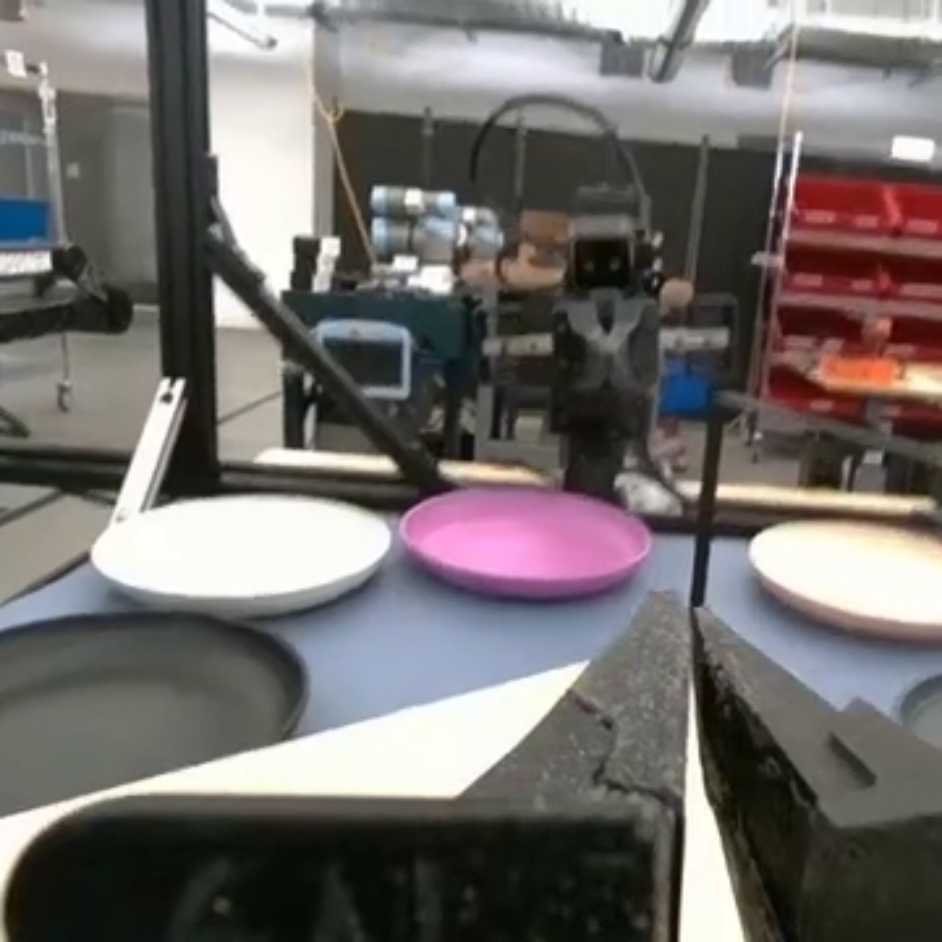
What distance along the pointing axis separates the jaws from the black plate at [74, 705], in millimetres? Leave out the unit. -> 250
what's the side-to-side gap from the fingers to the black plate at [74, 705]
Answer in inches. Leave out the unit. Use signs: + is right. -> -10.4
